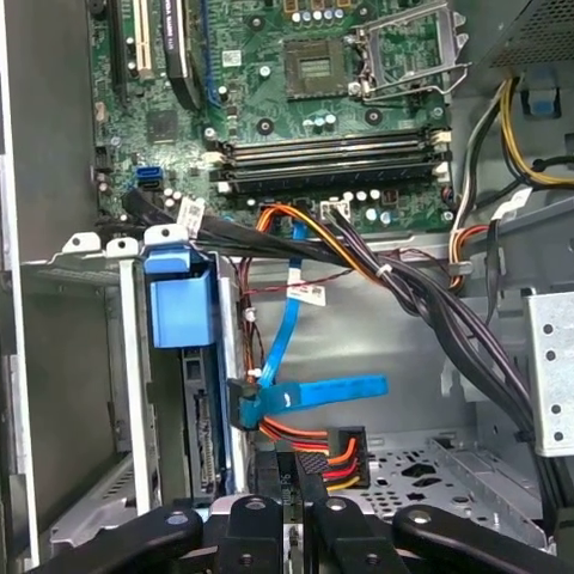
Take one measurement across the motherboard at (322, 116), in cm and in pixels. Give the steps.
Physical span ≈ 24.3 cm
Edges: (95, 116), (447, 116)
Apparent span = 447 - 95 = 352 px
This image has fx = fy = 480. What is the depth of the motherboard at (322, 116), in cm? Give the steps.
Distance = focal length * physical span / apparent span = 480 * 24.3 / 352 = 33.1 cm
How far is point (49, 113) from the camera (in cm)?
24.5
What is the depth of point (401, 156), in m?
0.319
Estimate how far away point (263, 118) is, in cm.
32.7
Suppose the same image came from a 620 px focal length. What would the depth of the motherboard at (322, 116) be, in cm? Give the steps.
Distance = focal length * physical span / apparent span = 620 * 24.3 / 352 = 42.8 cm
